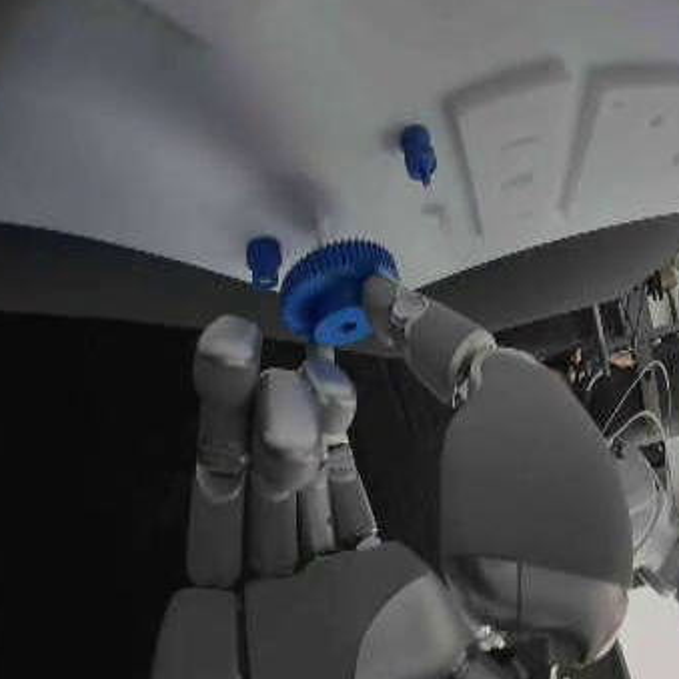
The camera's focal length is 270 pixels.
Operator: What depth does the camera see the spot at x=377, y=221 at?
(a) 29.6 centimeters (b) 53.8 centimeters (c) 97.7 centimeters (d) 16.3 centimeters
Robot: d
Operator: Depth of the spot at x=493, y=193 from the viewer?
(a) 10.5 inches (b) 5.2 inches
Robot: b
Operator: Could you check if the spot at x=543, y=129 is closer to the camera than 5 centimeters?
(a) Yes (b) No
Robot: b
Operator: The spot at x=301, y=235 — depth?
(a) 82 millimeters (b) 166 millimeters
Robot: b
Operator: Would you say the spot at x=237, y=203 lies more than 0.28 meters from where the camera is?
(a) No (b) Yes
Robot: a
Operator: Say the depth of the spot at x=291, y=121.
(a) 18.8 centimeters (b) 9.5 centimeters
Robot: b
